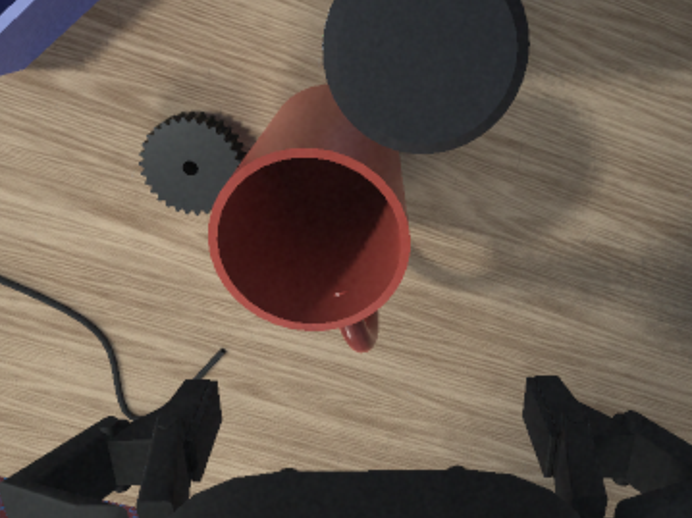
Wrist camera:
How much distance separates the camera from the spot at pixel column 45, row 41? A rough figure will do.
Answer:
Around 27 centimeters
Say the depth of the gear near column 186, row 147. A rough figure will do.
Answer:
Around 28 centimeters
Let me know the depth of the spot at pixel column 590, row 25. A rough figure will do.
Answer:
Around 26 centimeters
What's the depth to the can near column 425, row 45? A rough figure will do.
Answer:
Around 14 centimeters
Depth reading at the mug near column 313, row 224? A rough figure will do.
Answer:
Around 28 centimeters
